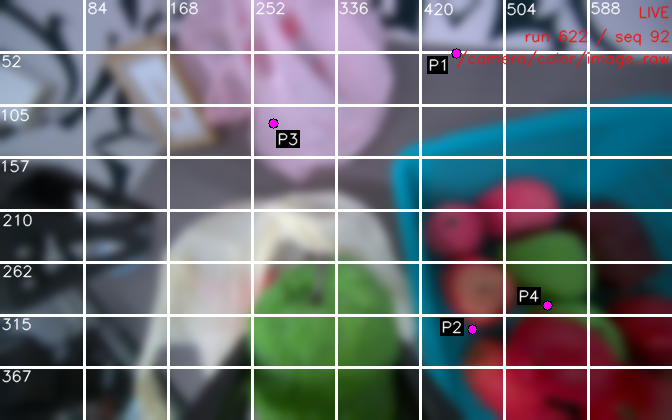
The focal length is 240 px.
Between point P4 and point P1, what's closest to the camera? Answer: Point P4.
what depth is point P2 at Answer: About 27.2 cm.
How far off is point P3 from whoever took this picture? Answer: About 36.5 cm.
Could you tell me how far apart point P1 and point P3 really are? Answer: About 35.6 cm.
